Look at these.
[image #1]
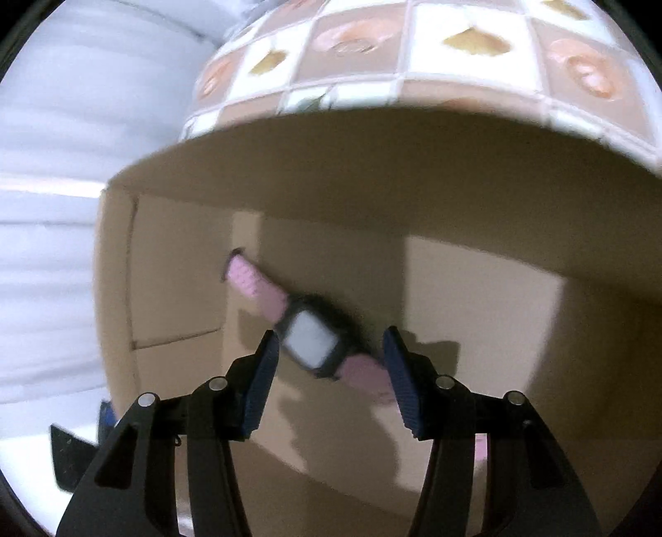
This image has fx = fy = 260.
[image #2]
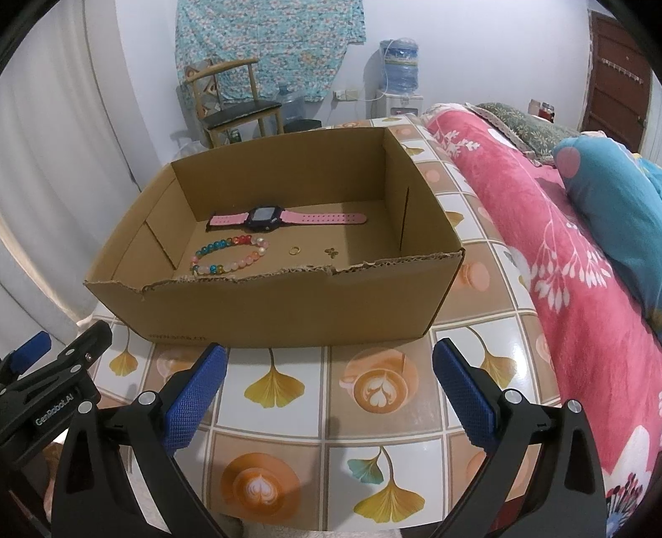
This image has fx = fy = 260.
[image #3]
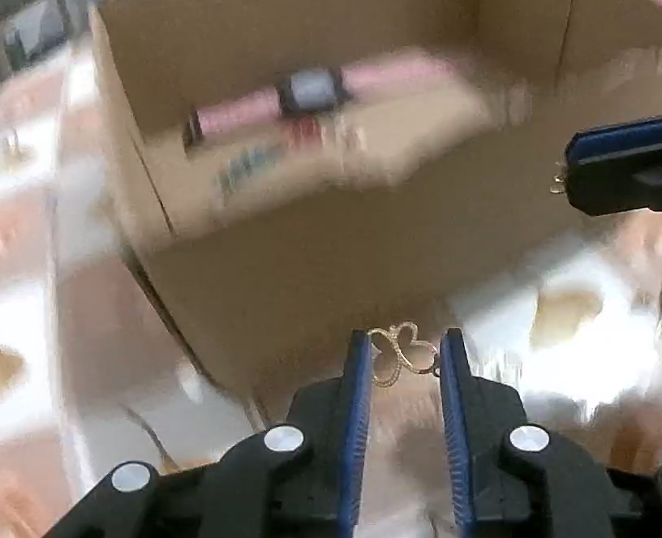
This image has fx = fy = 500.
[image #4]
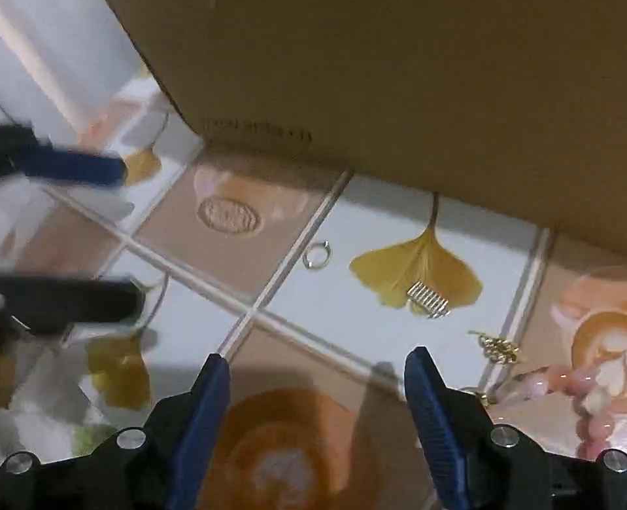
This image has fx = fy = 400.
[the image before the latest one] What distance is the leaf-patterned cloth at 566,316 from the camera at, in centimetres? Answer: 22.3
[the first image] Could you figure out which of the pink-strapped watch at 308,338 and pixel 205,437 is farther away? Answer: pink-strapped watch at 308,338
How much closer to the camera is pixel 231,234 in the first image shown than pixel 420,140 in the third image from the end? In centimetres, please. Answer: 23.2
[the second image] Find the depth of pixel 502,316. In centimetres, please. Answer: 20.8
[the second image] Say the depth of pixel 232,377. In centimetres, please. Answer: 20.5
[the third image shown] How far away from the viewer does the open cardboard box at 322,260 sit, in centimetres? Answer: 16.6
